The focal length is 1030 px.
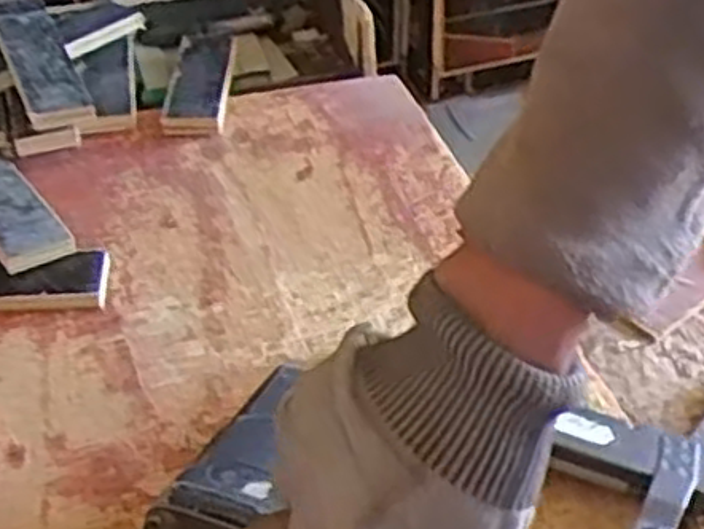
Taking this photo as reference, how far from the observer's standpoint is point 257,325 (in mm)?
690

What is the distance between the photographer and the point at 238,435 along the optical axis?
51.4cm

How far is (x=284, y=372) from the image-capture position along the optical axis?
0.57 metres

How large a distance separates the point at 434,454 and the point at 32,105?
57.5 centimetres

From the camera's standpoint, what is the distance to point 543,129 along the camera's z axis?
35.5 centimetres

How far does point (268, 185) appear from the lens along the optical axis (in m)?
0.81

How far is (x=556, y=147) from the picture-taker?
35.4 cm

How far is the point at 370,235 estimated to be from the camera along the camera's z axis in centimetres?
76.5

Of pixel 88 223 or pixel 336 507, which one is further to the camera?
pixel 88 223

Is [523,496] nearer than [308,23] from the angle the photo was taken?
Yes

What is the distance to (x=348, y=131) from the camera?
0.88 m

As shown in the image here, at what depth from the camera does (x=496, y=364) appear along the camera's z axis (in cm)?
35.2

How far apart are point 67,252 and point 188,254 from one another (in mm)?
86

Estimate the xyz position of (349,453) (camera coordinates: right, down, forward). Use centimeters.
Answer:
(-0.1, 6.8, 37.2)

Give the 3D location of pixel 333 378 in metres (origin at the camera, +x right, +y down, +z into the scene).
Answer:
(-0.007, 0.044, 0.396)

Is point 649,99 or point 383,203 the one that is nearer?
point 649,99

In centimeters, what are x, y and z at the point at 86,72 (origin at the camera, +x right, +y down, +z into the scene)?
(-23.6, -17.1, 90.8)

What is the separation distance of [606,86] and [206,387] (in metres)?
0.37

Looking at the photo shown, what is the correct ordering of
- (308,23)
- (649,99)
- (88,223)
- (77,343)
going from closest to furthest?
(649,99) → (77,343) → (88,223) → (308,23)

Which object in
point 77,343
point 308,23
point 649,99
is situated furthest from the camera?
point 308,23

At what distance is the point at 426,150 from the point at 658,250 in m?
0.49

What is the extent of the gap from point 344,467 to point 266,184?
47.0 centimetres

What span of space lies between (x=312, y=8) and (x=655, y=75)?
2.461ft
